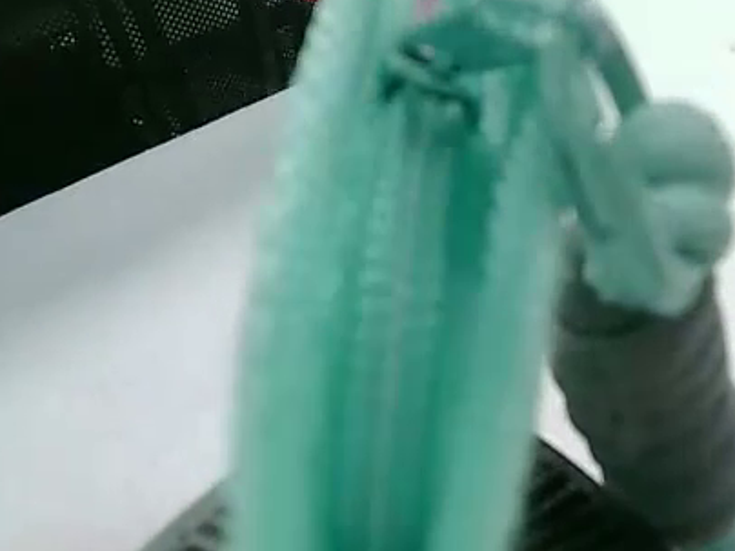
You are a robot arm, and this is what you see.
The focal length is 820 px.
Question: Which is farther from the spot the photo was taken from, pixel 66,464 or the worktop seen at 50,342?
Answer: The worktop seen at 50,342 is the more distant one.

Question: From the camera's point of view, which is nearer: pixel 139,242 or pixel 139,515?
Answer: That would be pixel 139,515.

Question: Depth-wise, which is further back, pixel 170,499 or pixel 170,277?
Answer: Looks like pixel 170,277.

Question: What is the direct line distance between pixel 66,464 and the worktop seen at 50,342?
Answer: 2.8 inches or so.

